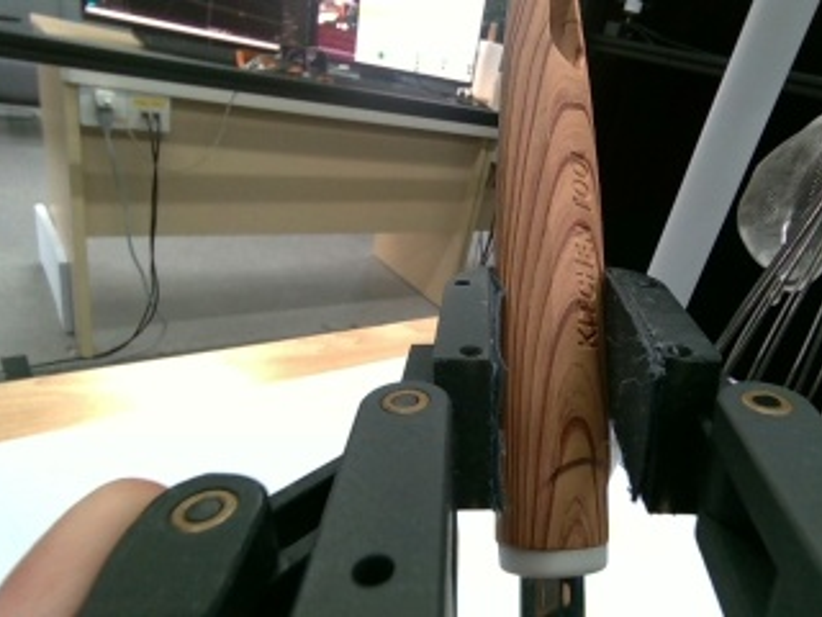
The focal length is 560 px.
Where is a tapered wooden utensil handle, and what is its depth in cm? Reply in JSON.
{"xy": [553, 520], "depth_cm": 9.1}
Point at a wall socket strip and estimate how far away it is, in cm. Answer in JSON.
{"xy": [127, 104], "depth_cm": 120.0}
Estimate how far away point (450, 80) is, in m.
2.031
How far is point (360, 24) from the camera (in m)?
1.787
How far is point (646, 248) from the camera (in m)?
1.428
